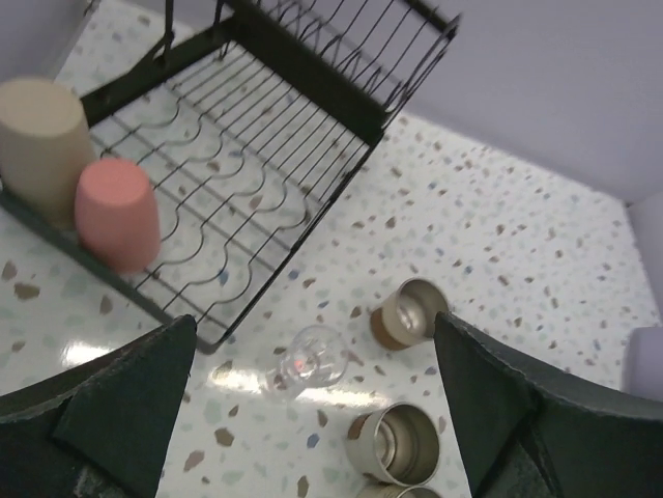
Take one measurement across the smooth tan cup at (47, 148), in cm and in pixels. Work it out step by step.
Real size ≈ 13.0 cm
Edge pixels: (47, 80), (47, 220)
Apparent size = 220 − 80 = 140 px
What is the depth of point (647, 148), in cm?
81.3
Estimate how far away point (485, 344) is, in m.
0.105
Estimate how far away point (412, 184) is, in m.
0.679
